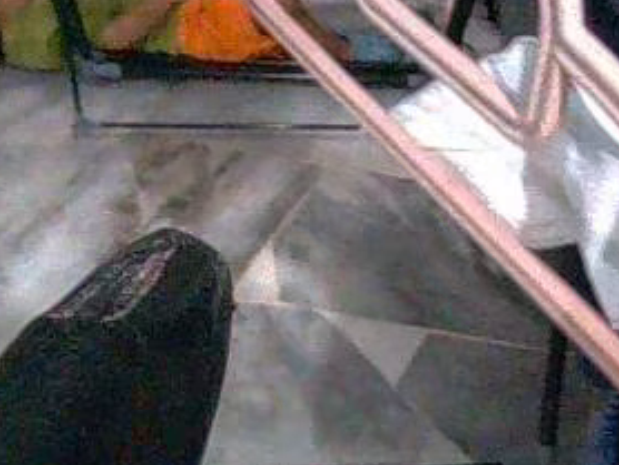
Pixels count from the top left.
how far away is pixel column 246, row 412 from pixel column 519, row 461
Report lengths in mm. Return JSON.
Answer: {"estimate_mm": 287}
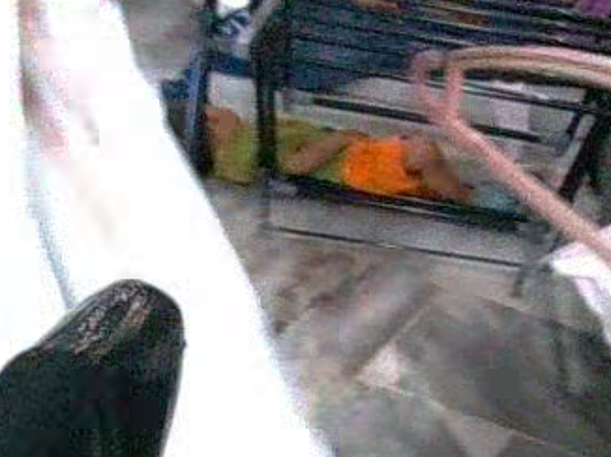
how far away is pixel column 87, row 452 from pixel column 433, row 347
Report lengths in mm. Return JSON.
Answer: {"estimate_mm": 1064}
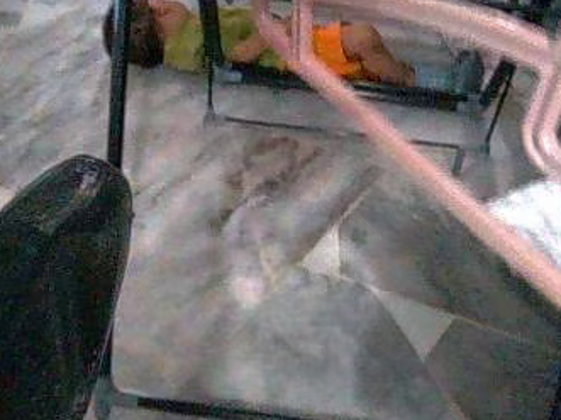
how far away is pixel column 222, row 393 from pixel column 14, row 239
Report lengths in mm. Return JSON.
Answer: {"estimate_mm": 842}
